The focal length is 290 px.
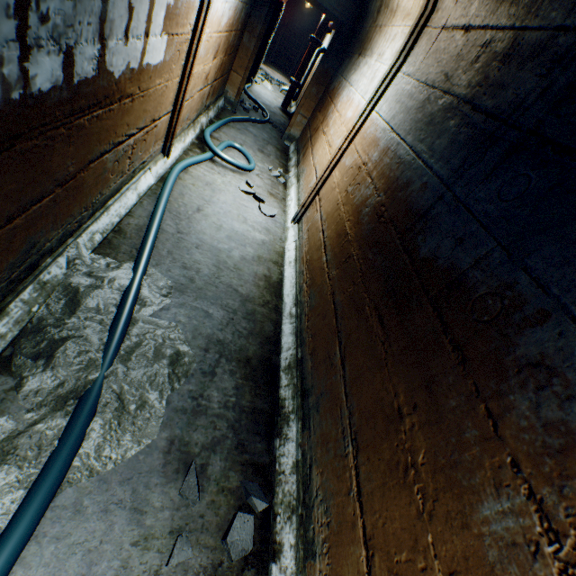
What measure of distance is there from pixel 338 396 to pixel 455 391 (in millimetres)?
685

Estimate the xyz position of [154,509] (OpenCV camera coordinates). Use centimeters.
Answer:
(-61, 102, 132)

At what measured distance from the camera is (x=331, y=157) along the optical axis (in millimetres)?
3213

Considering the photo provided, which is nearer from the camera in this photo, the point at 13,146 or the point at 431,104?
the point at 13,146

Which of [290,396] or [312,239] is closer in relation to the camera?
[290,396]

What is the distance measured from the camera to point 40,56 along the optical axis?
39.8 inches

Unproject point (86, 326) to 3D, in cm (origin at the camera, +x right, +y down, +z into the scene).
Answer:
(-114, 22, 164)

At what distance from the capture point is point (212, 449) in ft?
5.27

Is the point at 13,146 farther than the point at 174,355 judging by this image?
No

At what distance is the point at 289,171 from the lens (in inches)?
203

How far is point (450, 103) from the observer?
169cm

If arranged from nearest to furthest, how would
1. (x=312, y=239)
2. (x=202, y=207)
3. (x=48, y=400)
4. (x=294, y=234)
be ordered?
(x=48, y=400) < (x=312, y=239) < (x=202, y=207) < (x=294, y=234)

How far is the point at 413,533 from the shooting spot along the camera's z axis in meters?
0.95

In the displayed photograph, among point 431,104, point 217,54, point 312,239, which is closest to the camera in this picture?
point 431,104

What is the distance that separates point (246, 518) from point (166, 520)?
373mm

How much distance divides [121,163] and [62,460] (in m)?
1.90

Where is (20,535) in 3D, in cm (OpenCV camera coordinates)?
(-95, 88, 103)

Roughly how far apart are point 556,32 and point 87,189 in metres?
2.46

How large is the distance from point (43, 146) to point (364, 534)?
80.4 inches

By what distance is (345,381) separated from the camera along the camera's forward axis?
1.57 m

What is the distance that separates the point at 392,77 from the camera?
2609mm

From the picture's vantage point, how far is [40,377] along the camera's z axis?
1.38 m

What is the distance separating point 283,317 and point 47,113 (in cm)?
193
